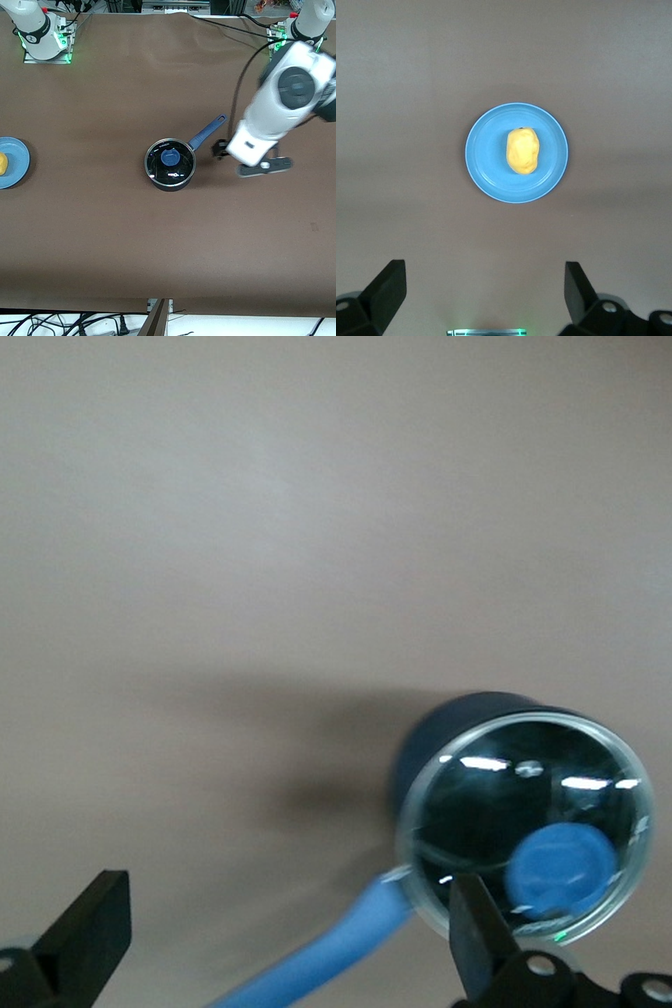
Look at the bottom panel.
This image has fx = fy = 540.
Input: Determine how far the end effector tips are from the handle near (322,966). Answer in millimetres. Number only.
Output: 238
Input: How far off are the gripper fingertips from the lid near (524,807)? Answer in millimetres. Number only.
Output: 232
